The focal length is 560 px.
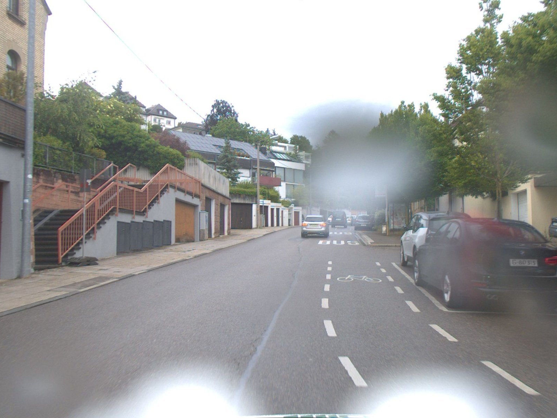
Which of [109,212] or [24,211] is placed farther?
[109,212]

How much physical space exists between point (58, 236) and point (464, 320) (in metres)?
13.4

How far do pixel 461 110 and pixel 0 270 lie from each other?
13747mm

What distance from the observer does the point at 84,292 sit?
1176cm

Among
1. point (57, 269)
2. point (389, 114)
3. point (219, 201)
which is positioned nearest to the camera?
point (57, 269)

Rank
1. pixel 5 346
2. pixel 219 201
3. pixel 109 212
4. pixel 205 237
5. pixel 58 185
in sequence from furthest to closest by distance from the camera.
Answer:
pixel 219 201 → pixel 205 237 → pixel 58 185 → pixel 109 212 → pixel 5 346

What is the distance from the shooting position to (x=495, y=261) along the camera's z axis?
843 cm

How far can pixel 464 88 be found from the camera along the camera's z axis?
1826 cm

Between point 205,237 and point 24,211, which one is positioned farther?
point 205,237

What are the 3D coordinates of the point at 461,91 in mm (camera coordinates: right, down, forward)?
(6077, -3741, 18486)

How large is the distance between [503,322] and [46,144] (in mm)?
18188

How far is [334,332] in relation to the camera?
23.5 ft

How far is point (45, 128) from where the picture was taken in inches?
877

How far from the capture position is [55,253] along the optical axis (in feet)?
54.1

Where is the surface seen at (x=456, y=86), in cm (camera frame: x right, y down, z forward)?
(564, -369, 1754)

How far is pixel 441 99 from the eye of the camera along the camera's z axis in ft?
59.6

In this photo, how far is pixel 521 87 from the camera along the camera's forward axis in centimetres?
1042

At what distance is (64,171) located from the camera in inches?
877

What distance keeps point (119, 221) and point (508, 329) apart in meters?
15.2

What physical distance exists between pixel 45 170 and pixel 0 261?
7799 mm

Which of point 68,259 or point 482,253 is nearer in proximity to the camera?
point 482,253

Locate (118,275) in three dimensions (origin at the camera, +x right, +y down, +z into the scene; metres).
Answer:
(-4.01, 1.58, 14.29)

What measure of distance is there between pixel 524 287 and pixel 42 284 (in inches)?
382
